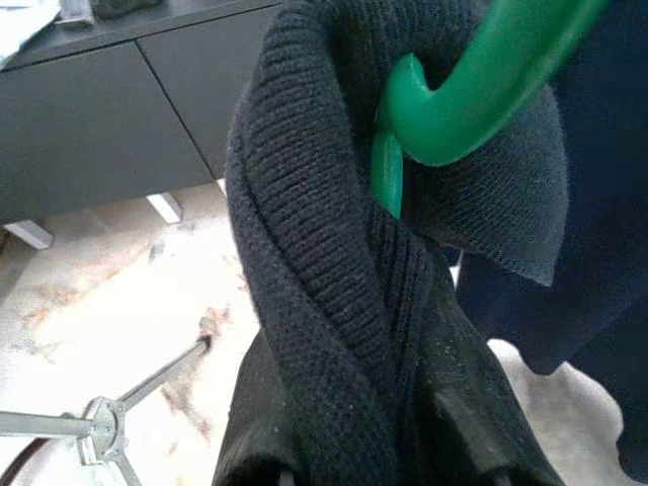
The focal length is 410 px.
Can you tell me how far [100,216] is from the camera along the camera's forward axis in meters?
1.12

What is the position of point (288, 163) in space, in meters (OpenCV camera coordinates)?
(-0.005, -0.012, 0.057)

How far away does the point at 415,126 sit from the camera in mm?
61

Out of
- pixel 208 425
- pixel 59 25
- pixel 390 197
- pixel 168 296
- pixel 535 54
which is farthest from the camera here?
pixel 168 296

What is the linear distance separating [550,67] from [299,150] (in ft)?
0.12

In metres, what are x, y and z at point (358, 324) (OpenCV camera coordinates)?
(0.005, 0.011, 0.056)

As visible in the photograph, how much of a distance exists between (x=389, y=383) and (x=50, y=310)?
115.3 centimetres

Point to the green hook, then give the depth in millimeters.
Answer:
(477, 91), 60 millimeters

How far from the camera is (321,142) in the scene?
58mm

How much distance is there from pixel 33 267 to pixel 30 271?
1.3 centimetres

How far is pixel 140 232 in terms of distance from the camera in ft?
3.50

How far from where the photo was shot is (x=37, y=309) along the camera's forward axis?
0.99 meters

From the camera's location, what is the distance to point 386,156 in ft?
0.24

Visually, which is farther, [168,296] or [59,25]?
[168,296]

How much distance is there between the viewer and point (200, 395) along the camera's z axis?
80.6cm

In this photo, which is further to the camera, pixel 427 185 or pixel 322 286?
pixel 427 185

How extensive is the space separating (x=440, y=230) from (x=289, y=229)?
44 mm

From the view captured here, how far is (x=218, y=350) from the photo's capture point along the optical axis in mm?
850
